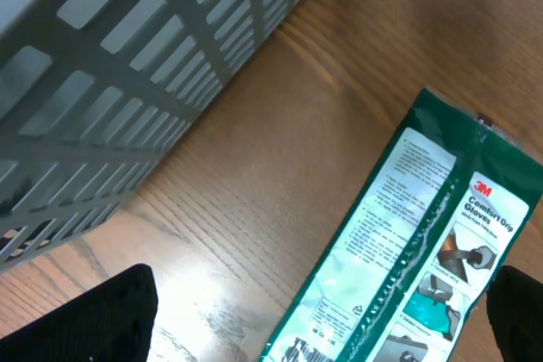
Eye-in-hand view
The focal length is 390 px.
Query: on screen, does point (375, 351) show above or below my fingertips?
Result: below
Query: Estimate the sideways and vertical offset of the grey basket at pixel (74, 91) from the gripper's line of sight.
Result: 7.9 cm to the left, 3.5 cm up
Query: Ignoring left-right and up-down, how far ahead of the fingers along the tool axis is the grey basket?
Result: ~5.0 cm
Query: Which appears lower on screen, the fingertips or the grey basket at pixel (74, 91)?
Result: the fingertips
